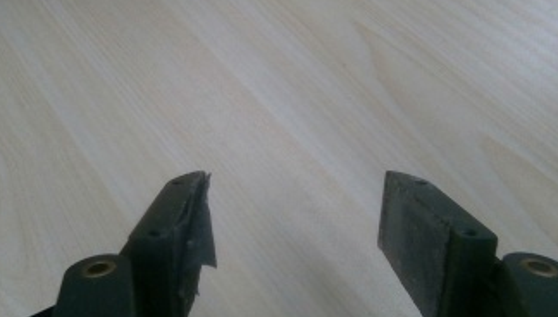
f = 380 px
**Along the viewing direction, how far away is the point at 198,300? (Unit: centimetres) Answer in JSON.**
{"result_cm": 14.5}

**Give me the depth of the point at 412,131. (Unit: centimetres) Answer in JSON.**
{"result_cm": 17.7}

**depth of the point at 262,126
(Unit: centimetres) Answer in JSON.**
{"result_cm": 17.7}

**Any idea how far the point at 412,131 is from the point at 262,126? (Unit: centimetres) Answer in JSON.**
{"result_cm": 6.9}

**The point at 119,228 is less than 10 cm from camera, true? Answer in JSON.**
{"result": false}

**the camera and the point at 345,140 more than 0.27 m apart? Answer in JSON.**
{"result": false}

